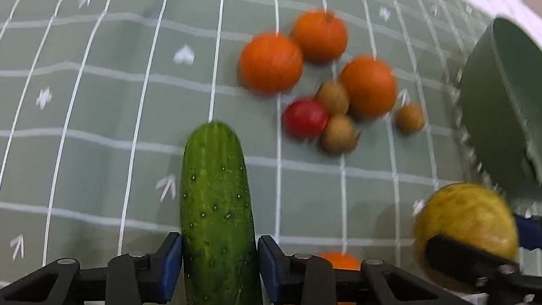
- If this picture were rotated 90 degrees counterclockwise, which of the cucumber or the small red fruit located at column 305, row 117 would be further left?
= the small red fruit
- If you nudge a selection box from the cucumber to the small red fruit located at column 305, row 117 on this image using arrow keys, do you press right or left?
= right
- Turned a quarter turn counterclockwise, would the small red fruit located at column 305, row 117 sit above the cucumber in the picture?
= yes
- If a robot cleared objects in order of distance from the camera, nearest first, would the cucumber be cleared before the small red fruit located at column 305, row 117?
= yes
